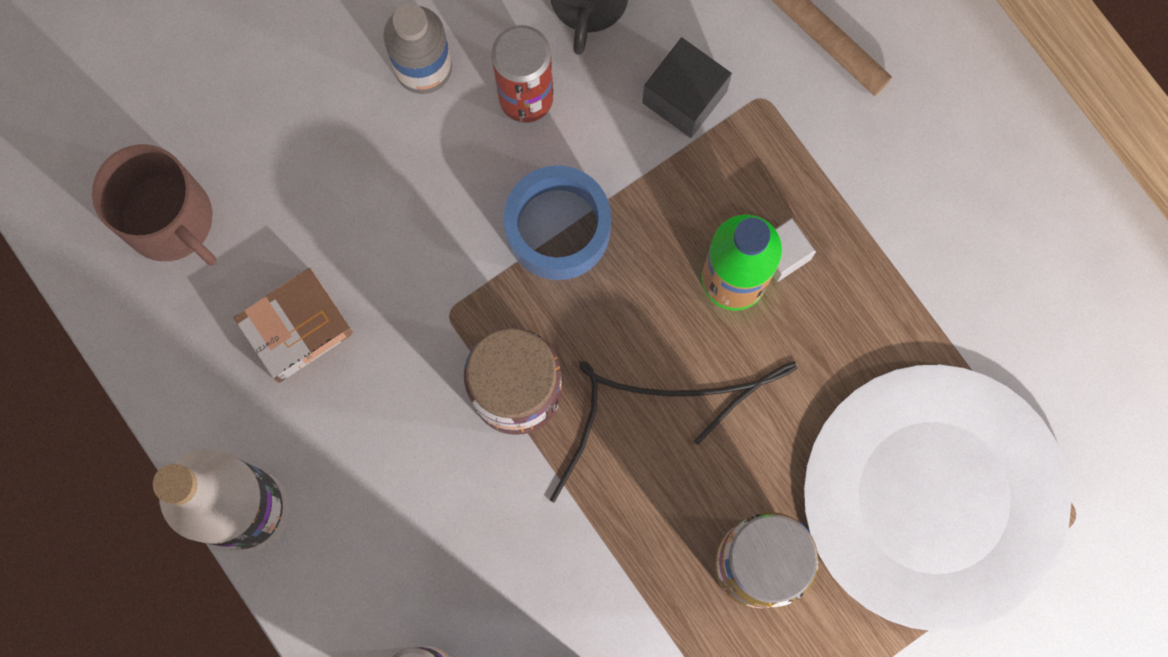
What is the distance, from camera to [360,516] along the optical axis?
1.607 meters

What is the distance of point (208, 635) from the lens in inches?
96.00

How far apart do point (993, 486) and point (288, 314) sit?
0.671 meters

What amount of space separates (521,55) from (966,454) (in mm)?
549

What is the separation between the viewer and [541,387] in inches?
59.35

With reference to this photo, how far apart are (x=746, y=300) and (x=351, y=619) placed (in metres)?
0.464

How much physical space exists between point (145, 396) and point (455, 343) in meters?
0.294

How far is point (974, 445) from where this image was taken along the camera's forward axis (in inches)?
63.50

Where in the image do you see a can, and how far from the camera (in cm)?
(523, 73), 153.9 cm

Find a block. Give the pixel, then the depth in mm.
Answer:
[686,87], 1615 mm

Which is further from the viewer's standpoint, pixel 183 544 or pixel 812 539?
pixel 183 544

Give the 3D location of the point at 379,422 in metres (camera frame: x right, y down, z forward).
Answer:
(-0.191, 0.087, 1.622)

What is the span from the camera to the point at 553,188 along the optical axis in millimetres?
1653

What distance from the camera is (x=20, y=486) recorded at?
247.4 cm

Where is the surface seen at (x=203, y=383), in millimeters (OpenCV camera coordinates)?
(-356, 51, 1628)

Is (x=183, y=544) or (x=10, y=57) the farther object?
(x=183, y=544)

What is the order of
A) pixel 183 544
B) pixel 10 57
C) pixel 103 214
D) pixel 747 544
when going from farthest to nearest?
1. pixel 183 544
2. pixel 10 57
3. pixel 103 214
4. pixel 747 544

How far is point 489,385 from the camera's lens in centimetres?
150.8

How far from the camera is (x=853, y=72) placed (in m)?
1.659
